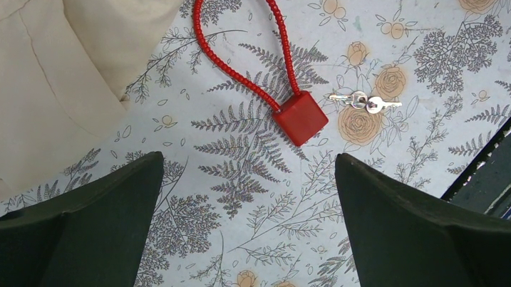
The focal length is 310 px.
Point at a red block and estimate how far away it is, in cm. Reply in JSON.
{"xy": [301, 119], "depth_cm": 23.3}
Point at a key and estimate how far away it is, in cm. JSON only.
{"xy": [355, 98], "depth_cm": 25.4}
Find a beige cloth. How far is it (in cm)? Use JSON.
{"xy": [45, 66], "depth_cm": 17.2}
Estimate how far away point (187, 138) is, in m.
0.24
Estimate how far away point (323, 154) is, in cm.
26.2
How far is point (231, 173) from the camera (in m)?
0.26
